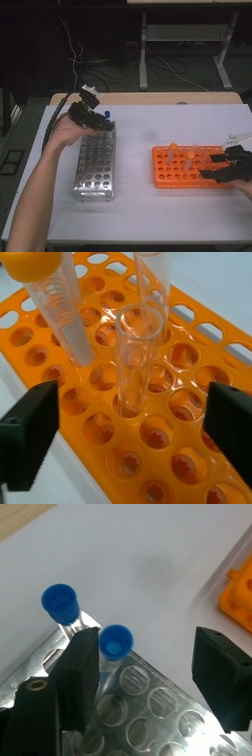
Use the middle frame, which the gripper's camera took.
What distance separates the orange-capped tube at <48, 299> from the camera? Answer in centimetres. Round it. 9 centimetres
What is the depth value of the orange rack at <180, 451>? Answer in centimetres. Round it. 12 centimetres
How far away from the viewer does the spot at <32, 397> sit? Answer in centimetres. Round it. 8 centimetres
